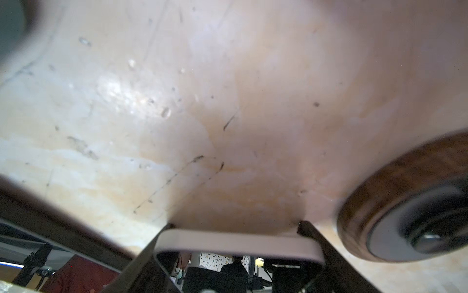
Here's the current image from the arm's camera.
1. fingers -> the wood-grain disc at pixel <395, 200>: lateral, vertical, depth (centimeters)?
right by 7.2 centimetres, up by 3.3 centimetres, back by 0.8 centimetres
